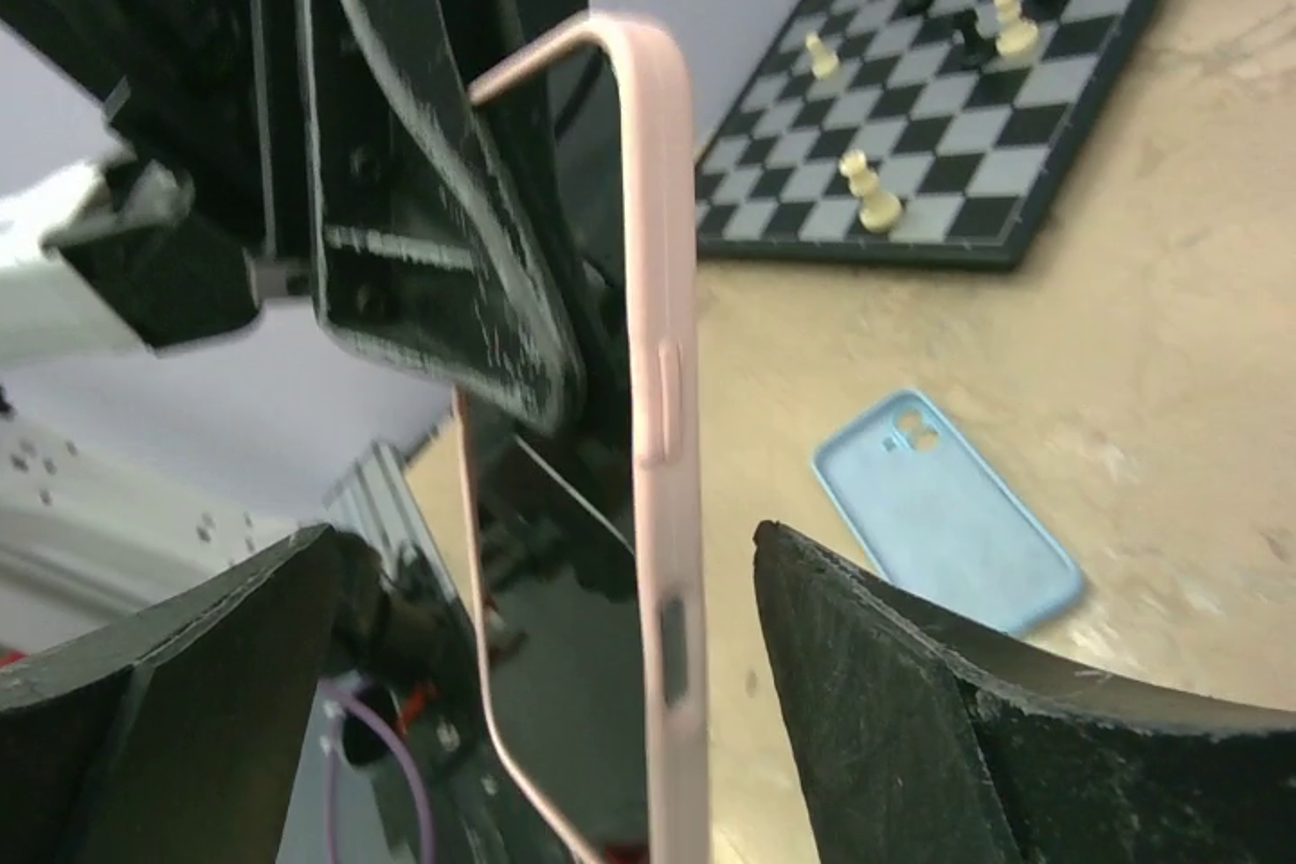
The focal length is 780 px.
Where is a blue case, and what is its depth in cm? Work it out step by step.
Location: (949, 531)
Opposite edges: (850, 424), (1031, 627)
Size in pixels = √((1031 − 850)² + (627 − 424)²) = 272 px
Real size ≈ 15.1 cm
Depth = focal length × real size / size in pixels = 780 × 15.1 / 272 = 43.3 cm
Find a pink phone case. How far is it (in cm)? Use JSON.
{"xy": [641, 49], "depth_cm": 10.7}
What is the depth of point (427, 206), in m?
0.159
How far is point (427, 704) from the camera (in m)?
0.583
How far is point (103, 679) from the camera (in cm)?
7.4
